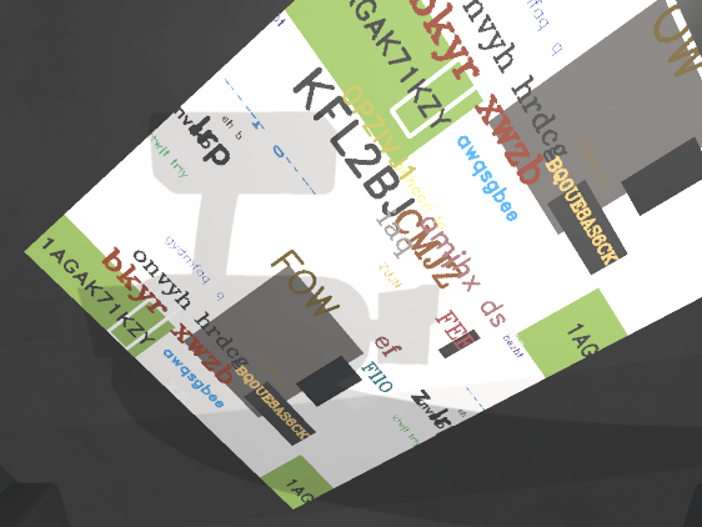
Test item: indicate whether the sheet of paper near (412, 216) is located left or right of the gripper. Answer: right
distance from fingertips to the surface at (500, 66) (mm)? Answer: 177 millimetres
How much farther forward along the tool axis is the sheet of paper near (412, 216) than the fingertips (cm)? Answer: 15.4 centimetres
